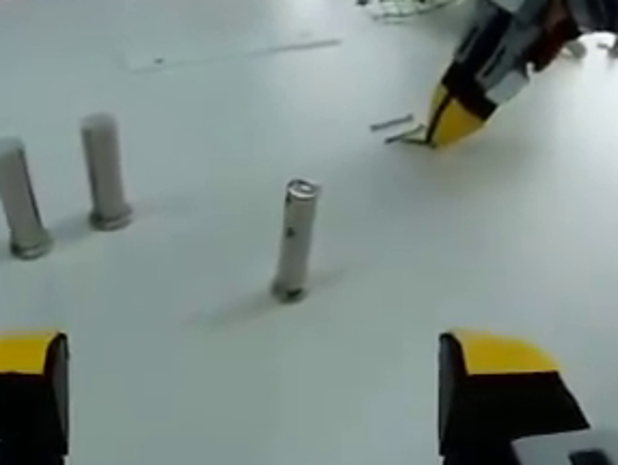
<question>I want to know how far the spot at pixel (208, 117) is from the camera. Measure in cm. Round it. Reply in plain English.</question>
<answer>Seen from the camera, the spot at pixel (208, 117) lies at a depth of 37 cm.</answer>
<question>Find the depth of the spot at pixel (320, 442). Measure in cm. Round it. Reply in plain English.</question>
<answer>Measured from the camera, the spot at pixel (320, 442) is 17 cm away.</answer>
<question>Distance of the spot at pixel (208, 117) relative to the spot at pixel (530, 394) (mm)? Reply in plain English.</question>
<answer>As the crow flies, the spot at pixel (530, 394) to the spot at pixel (208, 117) is 338 mm.</answer>
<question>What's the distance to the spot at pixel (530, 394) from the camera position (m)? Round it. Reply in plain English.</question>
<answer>The range from the camera to the spot at pixel (530, 394) is 0.08 m.</answer>
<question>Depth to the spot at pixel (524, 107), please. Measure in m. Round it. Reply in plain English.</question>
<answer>The range from the camera to the spot at pixel (524, 107) is 0.47 m.</answer>
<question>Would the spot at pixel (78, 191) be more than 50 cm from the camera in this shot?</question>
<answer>no</answer>
